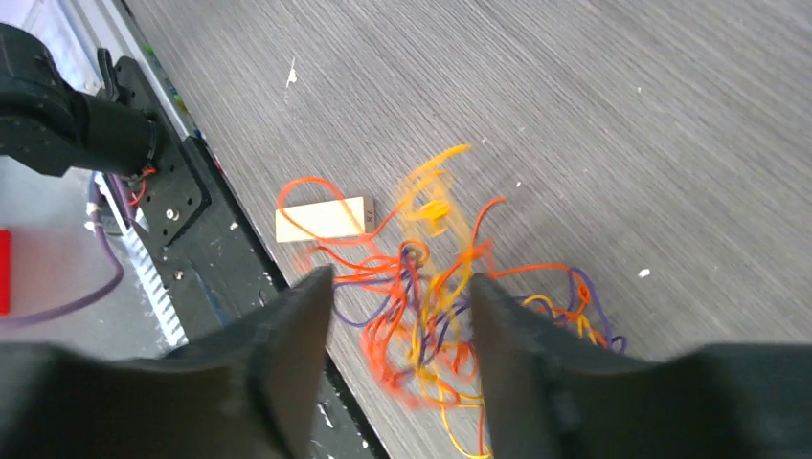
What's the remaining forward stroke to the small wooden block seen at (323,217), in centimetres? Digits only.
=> 10.4
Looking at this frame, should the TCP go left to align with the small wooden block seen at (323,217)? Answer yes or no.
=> Yes.
